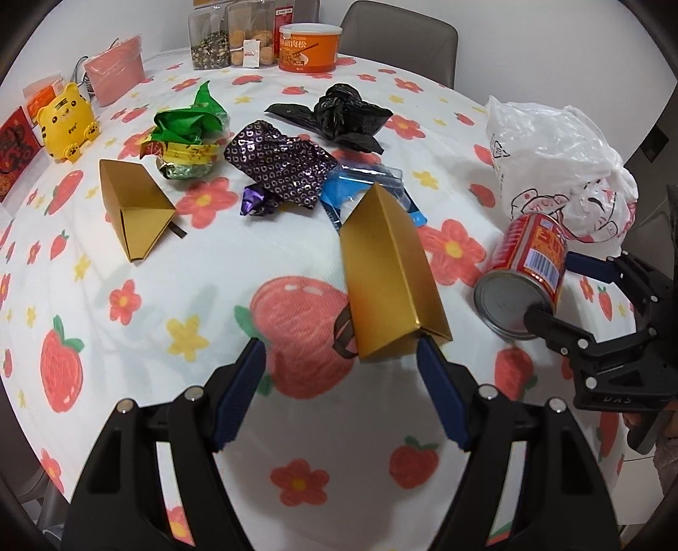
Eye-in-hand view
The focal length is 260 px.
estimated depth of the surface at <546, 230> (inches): 6
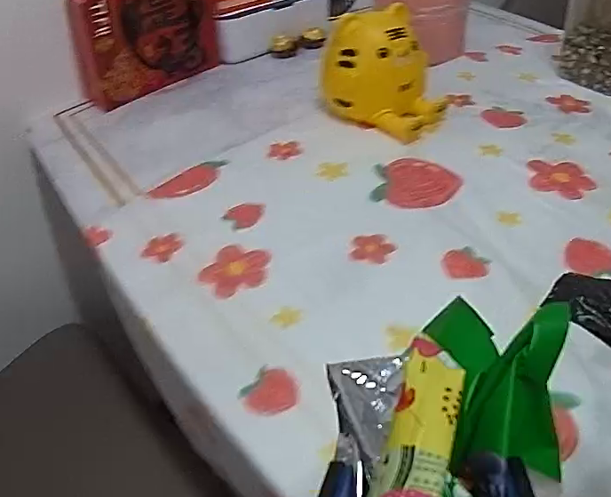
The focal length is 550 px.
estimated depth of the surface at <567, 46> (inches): 25
